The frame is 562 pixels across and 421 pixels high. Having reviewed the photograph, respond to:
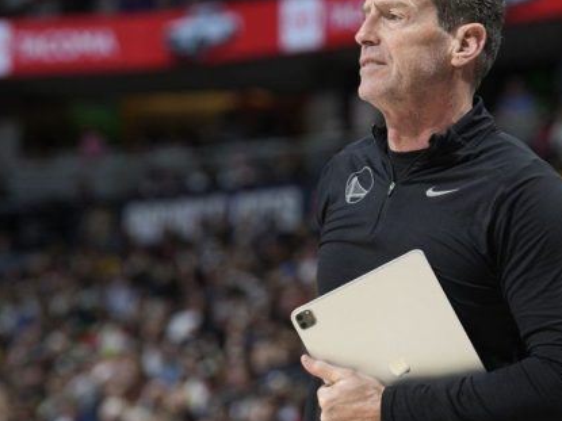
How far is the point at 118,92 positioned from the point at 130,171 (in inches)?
158

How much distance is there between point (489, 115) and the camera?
14.6 feet

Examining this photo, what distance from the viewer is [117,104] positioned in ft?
171

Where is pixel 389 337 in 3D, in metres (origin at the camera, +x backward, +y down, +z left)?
(-4.16, 0.19, -0.16)

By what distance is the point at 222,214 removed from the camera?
3688 cm

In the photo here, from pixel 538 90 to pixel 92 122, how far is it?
11969 millimetres

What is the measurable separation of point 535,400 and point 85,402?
18.9m

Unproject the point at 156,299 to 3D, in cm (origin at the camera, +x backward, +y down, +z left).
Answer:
(-3080, 99, 137)

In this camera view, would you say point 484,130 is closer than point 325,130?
Yes

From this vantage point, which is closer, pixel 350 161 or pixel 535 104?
pixel 350 161

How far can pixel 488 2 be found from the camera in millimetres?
4400

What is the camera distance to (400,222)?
167 inches

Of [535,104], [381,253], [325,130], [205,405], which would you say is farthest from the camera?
[325,130]

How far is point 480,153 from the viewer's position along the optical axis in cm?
428

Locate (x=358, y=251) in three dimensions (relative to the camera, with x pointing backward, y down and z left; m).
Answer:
(-4.33, 0.06, -0.12)

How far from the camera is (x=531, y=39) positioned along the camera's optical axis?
39327 millimetres

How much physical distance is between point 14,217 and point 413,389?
122 ft

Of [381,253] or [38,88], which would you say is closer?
[381,253]

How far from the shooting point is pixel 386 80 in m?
4.33

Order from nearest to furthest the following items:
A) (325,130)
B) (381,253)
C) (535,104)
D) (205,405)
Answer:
1. (381,253)
2. (205,405)
3. (535,104)
4. (325,130)

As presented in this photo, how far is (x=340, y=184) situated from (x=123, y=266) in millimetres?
29952

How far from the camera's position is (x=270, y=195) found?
36.7 metres

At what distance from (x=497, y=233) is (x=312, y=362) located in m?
0.37
